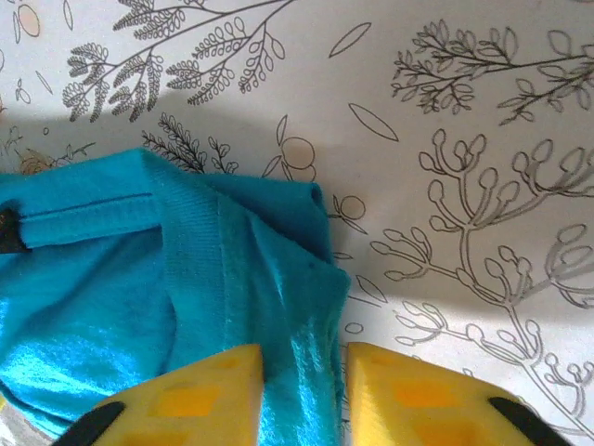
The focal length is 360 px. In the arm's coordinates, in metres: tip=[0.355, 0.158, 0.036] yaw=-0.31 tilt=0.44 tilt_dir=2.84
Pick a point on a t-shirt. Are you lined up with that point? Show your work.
T-shirt: pixel (111, 279)
Spot straight below the gripper: (305, 359)
Error right in the image ≈ -0.069 m
Error up in the image ≈ 0.006 m
Image right, in the arm's axes = (cos(yaw), sin(yaw)) = (cos(-0.31), sin(-0.31)) = (0.952, -0.305)
Image up, in the arm's axes = (-sin(yaw), cos(yaw)) = (0.305, 0.952)
Move = error right · image right + error up · image up = -0.069 · (0.952, -0.305) + 0.006 · (0.305, 0.952) = (-0.064, 0.027) m
Goal = tip + move = (0.355, 0.158) + (-0.064, 0.027) = (0.291, 0.185) m
Distance to move = √((-0.064)² + 0.027²) = 0.069 m
Lined up (within 0.02 m)? 0.069 ≥ 0.02, so no
